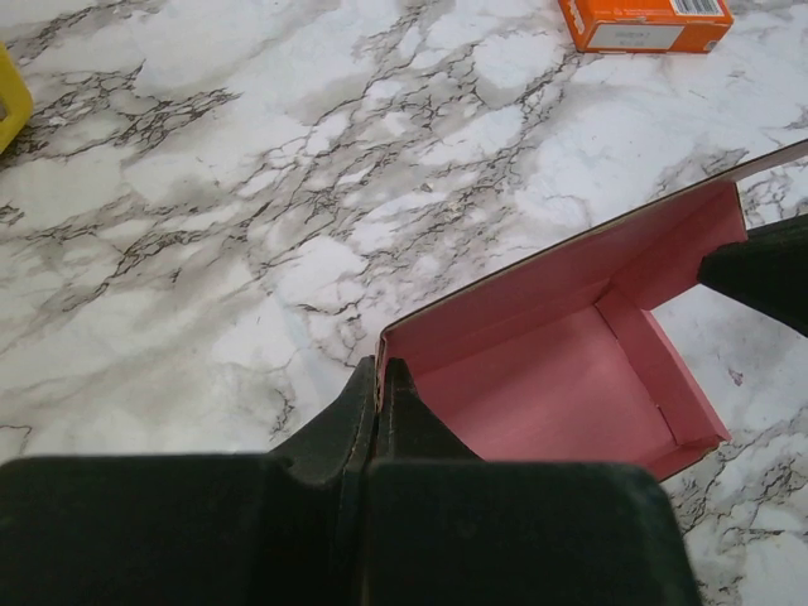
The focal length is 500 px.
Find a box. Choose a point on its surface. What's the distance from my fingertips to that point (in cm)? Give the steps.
Where the fingertips would meet: at (386, 371), depth ≈ 14.9 cm
Box: at (604, 25), depth ≈ 30.3 cm
Ahead = object depth − fingertip depth = 30.3 − 14.9 = 15.4 cm
Right of the fingertips ≈ 12.8 cm
Down from the fingertips ≈ -19.4 cm
Distance = √(ahead² + right² + down²) = √(15.4² + 12.8² + (-19.4)²) = 27.9 cm
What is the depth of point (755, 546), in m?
0.212
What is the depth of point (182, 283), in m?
0.227
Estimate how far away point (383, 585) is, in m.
0.028
